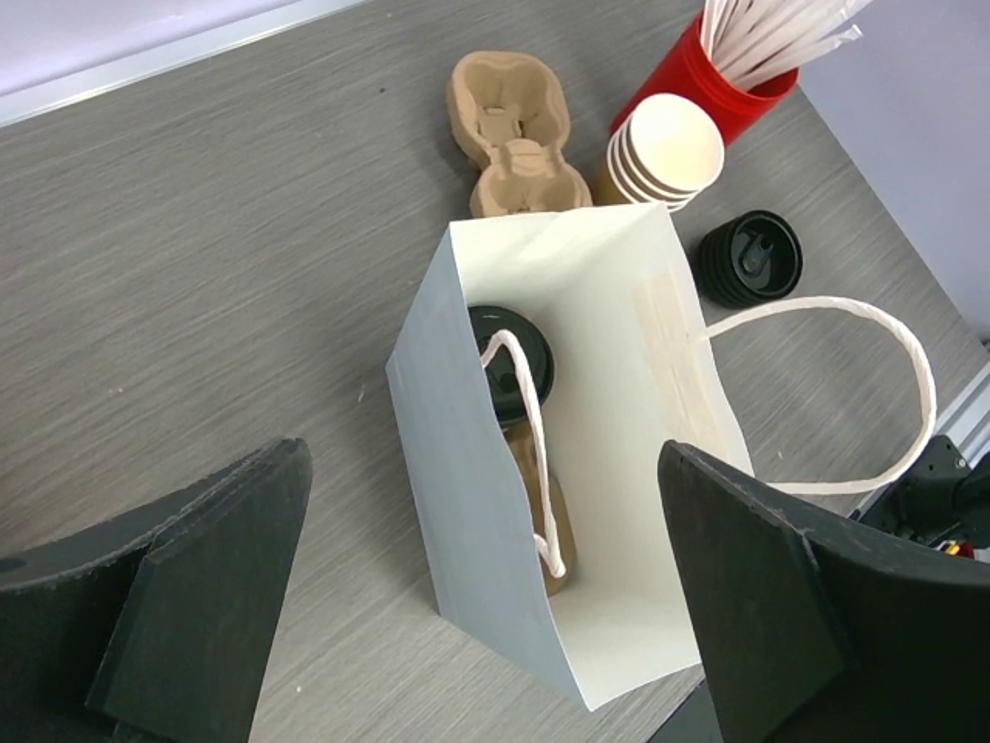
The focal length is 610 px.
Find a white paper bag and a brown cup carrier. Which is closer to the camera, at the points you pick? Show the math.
White paper bag: pixel (599, 277), depth ≈ 36.2 cm
Brown cup carrier: pixel (511, 119), depth ≈ 58.4 cm
Comparison: 36.2 < 58.4
Closer: white paper bag
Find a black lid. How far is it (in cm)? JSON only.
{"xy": [489, 318], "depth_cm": 41.6}
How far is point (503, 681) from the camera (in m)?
0.48
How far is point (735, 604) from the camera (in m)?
0.10
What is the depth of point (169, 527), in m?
0.09
